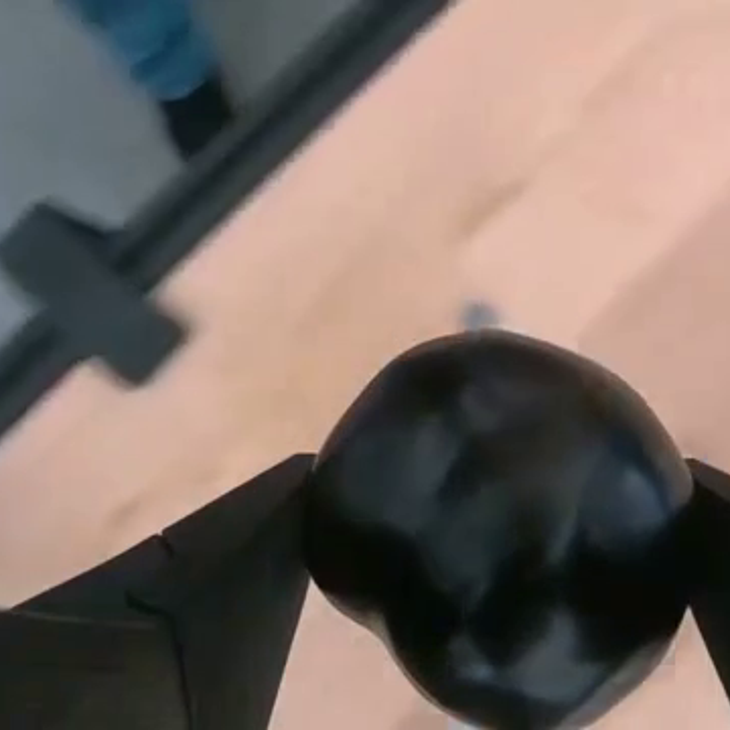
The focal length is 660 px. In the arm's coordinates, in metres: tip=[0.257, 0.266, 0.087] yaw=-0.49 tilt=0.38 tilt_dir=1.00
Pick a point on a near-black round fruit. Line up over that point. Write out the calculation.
Near-black round fruit: at (497, 522)
Going straight down, the gripper lands at: (505, 481)
Offset right in the image ≈ -0.004 m
Offset up in the image ≈ 0.000 m
Image right, in the arm's axes = (cos(yaw), sin(yaw)) = (cos(-0.49), sin(-0.49)) = (0.882, -0.471)
Image up, in the arm's axes = (-sin(yaw), cos(yaw)) = (0.471, 0.882)
Move = offset right · image right + offset up · image up = -0.004 · (0.882, -0.471) + 0.000 · (0.471, 0.882) = (-0.004, 0.002) m
New position = tip + move = (0.257, 0.266) + (-0.004, 0.002) = (0.253, 0.268) m
Length of the move = √((-0.004)² + 0.002²) = 0.004 m
Lined up before moving (within 0.02 m)? 0.004 < 0.02, so yes
